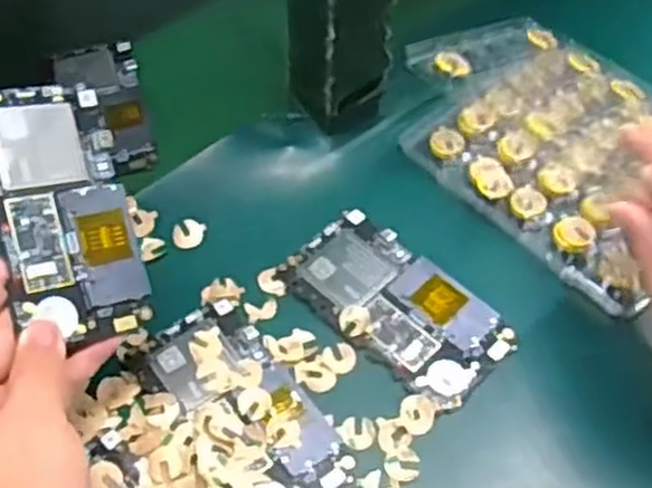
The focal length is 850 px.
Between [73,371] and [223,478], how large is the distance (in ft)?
0.302

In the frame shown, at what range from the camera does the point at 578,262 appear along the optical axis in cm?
49.1

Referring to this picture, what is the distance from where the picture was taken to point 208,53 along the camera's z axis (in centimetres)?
59.2

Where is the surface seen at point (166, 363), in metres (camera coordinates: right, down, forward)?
(-0.086, 0.064, 0.450)

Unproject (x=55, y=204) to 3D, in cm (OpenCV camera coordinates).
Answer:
(-12.8, -1.9, 39.2)

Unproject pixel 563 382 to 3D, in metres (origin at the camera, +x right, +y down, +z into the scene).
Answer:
(0.126, 0.074, 0.462)

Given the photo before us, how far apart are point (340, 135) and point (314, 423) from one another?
0.193 m

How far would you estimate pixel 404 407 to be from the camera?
44.5 centimetres

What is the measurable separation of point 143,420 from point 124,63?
27.7 centimetres

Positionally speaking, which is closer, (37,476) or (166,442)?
(37,476)

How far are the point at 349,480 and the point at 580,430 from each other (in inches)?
4.90

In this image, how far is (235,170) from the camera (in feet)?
1.745

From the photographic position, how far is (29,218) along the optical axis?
1.258 ft

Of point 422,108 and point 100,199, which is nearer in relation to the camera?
point 100,199

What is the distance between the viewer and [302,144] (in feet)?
1.769

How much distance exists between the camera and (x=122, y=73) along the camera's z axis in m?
0.589

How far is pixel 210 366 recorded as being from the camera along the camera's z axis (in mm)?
448

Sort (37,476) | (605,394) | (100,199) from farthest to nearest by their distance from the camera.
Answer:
(605,394) → (100,199) → (37,476)

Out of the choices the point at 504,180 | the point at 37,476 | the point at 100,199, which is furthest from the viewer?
the point at 504,180

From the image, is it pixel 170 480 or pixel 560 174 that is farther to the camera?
pixel 560 174

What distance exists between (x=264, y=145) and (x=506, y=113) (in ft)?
0.505

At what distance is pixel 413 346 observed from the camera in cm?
46.3

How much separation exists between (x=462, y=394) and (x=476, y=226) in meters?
0.109
